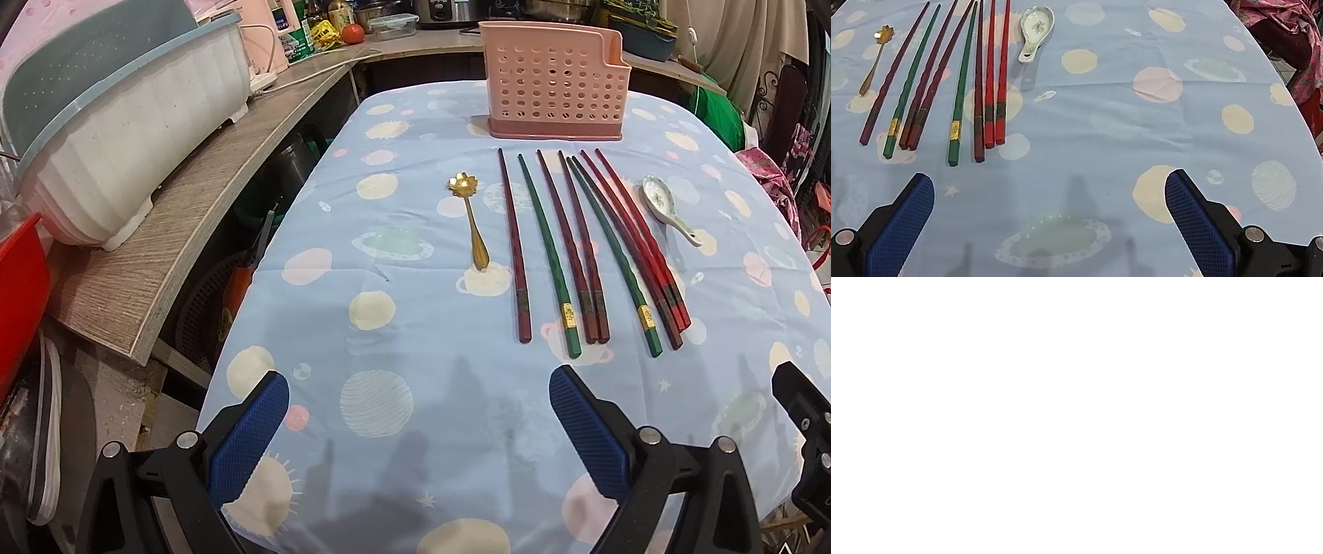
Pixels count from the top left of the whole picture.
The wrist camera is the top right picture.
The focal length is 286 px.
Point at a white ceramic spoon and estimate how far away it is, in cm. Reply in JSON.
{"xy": [1034, 31], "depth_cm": 30.8}
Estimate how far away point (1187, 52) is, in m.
0.282
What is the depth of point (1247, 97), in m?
0.238
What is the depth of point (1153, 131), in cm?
22.0
